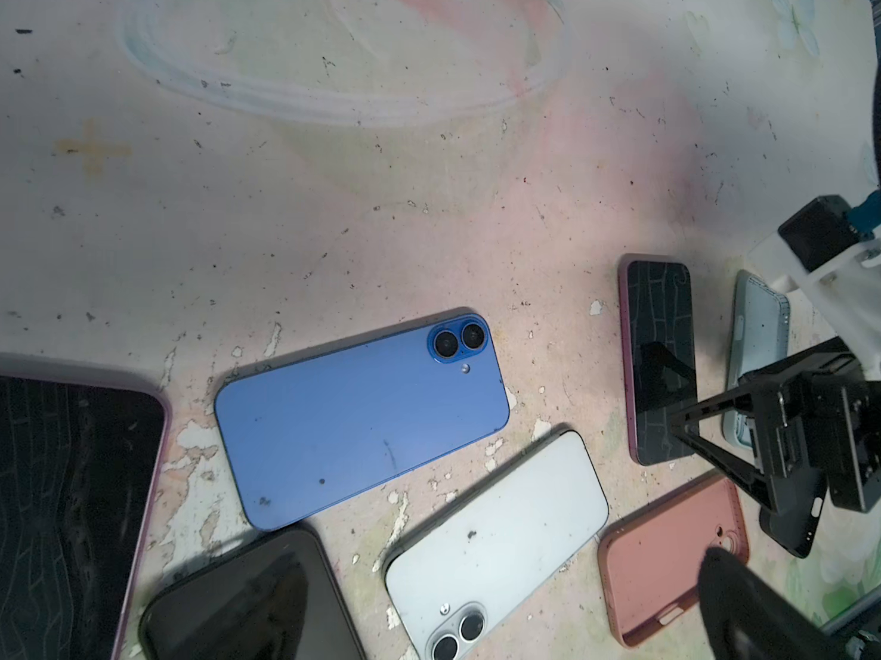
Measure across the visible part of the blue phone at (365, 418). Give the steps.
Physical span ≈ 7.2 cm
Edges: (344, 346), (385, 482)
Apparent span = sqrt((385 - 344)^2 + (482 - 346)^2) = 142 px
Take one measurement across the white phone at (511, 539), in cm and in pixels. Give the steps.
Physical span ≈ 14.6 cm
Edges: (401, 619), (597, 477)
Apparent span = sqrt((597 - 401)^2 + (619 - 477)^2) = 242 px
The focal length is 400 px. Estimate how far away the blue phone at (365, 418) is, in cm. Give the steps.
Distance from the camera = focal length * physical span / apparent span = 400 * 7.2 / 142 = 20.3 cm
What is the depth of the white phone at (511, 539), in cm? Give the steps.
Distance from the camera = focal length * physical span / apparent span = 400 * 14.6 / 242 = 24.1 cm
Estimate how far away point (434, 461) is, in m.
0.239
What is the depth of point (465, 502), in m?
0.240
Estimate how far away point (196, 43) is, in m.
0.199
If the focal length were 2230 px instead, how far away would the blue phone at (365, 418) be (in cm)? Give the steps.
Distance from the camera = focal length * physical span / apparent span = 2230 * 7.2 / 142 = 113.1 cm
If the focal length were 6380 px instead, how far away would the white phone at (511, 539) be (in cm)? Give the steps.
Distance from the camera = focal length * physical span / apparent span = 6380 * 14.6 / 242 = 384.9 cm
